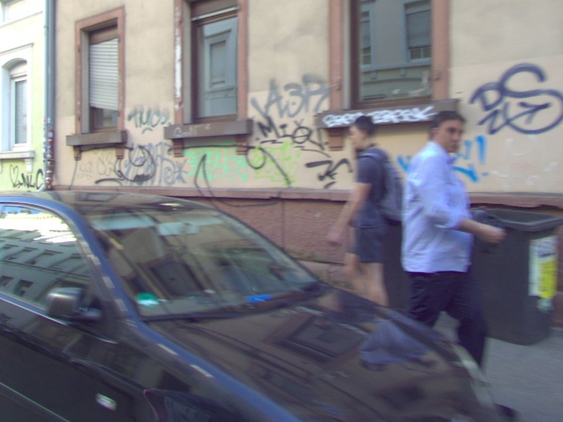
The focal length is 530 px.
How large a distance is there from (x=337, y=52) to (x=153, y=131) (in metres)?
3.16

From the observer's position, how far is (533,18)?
5043 millimetres

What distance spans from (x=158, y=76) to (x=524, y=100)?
4.88 m

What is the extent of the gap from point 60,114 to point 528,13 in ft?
24.4

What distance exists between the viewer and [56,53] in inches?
360

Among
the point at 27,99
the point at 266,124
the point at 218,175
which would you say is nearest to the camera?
the point at 266,124

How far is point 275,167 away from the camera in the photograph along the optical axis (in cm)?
667

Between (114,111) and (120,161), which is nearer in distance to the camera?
(120,161)

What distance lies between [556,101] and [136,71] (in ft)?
18.7

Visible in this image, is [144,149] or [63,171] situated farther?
[63,171]

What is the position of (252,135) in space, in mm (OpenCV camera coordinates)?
(-391, -945, 6847)

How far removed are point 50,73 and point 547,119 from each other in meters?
7.86

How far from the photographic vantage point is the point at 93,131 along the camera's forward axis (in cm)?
896

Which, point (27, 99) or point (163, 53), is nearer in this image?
point (163, 53)

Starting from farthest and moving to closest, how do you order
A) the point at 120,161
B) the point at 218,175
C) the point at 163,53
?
1. the point at 120,161
2. the point at 163,53
3. the point at 218,175

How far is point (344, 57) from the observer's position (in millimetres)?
6088

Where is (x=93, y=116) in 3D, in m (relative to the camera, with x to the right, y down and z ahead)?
(-3.32, -1.60, 8.98)

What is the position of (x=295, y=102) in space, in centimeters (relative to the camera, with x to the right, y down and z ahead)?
(16, -129, 649)

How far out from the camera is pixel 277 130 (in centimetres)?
659

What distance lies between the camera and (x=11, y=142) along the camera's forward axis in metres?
10.5

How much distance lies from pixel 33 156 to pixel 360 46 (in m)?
6.70

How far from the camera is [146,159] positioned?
7.88 meters

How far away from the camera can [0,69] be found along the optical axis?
10269 millimetres
